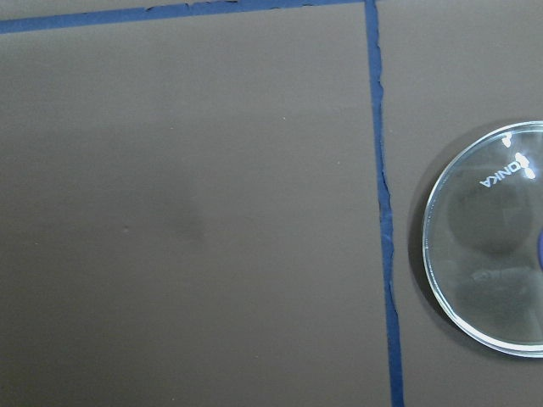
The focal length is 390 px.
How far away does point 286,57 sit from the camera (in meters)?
0.296

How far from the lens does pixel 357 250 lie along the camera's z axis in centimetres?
29.9

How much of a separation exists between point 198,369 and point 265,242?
0.363ft

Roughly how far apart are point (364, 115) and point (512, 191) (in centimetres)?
12.4

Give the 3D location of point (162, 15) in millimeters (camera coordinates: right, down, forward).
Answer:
(-82, -143, 297)

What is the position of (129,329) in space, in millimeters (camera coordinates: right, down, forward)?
(-109, 95, 302)

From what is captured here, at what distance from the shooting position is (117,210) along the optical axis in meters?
0.300

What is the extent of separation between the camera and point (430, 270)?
0.293 metres

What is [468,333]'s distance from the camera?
29.4cm

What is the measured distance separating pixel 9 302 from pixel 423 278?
0.317 m

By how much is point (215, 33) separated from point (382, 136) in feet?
0.484

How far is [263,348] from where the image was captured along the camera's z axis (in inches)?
11.85

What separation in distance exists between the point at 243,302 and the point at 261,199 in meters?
0.079

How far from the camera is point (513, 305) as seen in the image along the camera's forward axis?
0.296 meters

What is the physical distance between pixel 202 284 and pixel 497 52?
0.283 meters

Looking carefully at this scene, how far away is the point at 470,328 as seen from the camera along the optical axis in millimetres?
295

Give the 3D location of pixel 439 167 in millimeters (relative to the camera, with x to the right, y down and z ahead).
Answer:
(126, -29, 297)

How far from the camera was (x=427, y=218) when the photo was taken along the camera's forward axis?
0.948 ft
